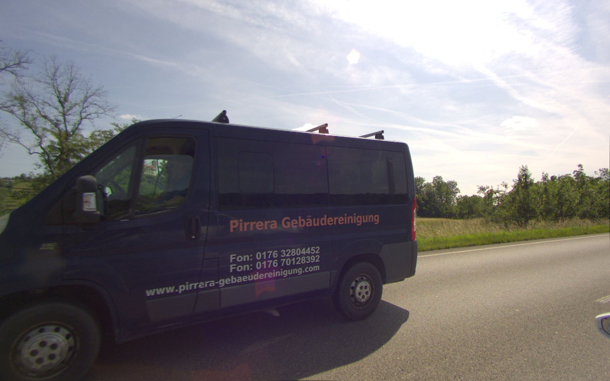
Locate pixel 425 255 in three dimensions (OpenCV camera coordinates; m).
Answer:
(1.71, 0.87, 4.54)

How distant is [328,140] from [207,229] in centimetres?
164

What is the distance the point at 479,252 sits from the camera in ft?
27.3

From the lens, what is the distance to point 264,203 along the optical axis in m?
3.38

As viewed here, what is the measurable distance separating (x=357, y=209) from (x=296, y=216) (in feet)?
2.73

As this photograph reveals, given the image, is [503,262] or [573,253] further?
[573,253]

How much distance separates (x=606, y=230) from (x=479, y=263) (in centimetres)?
1251

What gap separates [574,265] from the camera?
672 cm

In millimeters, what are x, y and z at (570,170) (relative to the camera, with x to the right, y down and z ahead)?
(44228, -3542, 52490)

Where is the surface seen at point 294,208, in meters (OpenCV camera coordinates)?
(-0.14, 0.15, 3.30)

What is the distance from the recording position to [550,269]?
639cm

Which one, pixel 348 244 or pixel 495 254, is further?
pixel 495 254

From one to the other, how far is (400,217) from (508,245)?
7.54 meters

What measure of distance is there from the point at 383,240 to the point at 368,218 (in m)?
0.37

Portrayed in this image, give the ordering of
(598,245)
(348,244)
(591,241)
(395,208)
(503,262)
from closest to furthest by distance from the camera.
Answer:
(348,244) → (395,208) → (503,262) → (598,245) → (591,241)

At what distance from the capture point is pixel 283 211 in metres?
3.22

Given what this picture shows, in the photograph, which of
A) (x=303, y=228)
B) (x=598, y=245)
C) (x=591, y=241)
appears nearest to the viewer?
(x=303, y=228)

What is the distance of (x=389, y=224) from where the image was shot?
398 cm

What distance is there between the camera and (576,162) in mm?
49769

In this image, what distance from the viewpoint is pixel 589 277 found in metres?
5.83

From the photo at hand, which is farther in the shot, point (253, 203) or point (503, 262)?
point (503, 262)

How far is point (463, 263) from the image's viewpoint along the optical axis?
22.6 feet

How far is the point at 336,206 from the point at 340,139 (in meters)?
0.76
